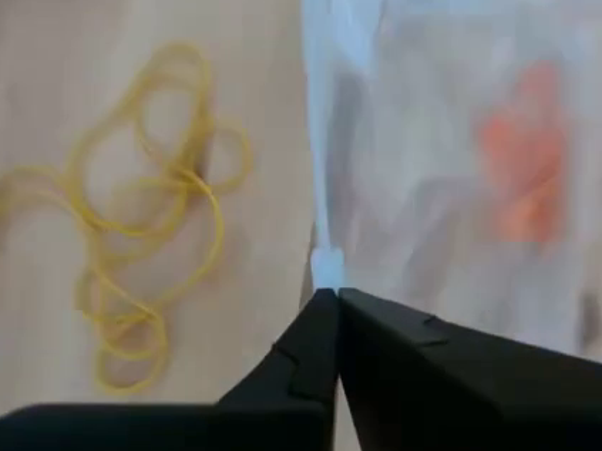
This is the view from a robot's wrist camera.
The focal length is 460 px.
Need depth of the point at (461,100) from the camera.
I'd estimate 8.3 inches.
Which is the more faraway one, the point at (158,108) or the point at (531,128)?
That's the point at (531,128).
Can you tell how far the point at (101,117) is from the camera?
Maybe 7.1 inches.
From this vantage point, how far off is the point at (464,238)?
Roughly 8.1 inches from the viewpoint.
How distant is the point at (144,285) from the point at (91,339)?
~1.1 inches
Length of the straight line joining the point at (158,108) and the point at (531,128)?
~6.6 inches
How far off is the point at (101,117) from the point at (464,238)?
My estimate is 6.3 inches.
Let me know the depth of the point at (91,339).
I'd estimate 6.8 inches.
